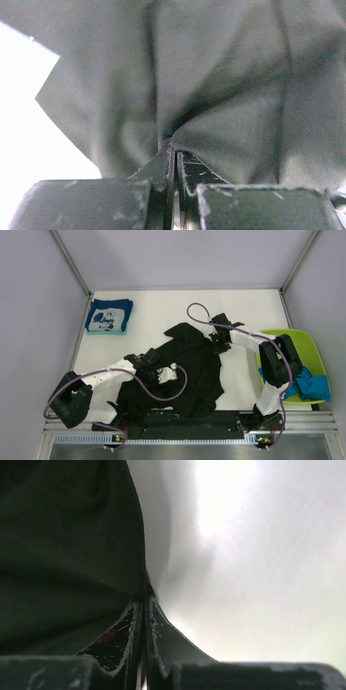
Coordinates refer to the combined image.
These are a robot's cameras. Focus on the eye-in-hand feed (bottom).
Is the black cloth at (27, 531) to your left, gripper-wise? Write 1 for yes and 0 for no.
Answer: 1
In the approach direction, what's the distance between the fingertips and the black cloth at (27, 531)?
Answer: 1 centimeter
